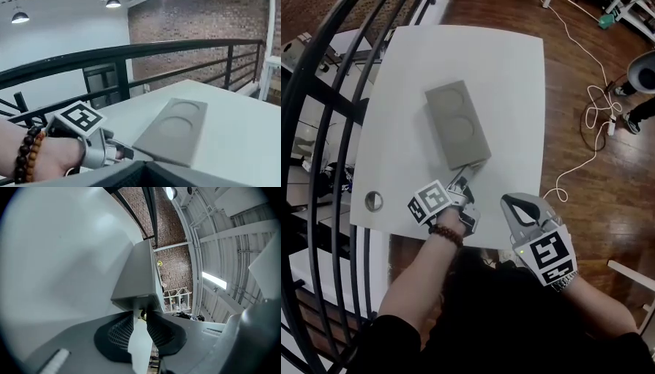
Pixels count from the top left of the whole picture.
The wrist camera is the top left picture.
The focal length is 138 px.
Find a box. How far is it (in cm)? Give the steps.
Position in the image: (172, 126)
Endpoints: (150, 124), (200, 136)
Apparent size = √((200 - 150)² + (136 - 124)²) = 51 px
True size ≈ 11.7 cm
Depth = focal length × true size / apparent size = 138 × 11.7 / 51 = 31.7 cm
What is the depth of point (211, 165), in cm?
27.1
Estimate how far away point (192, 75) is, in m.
3.754
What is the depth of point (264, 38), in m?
2.090
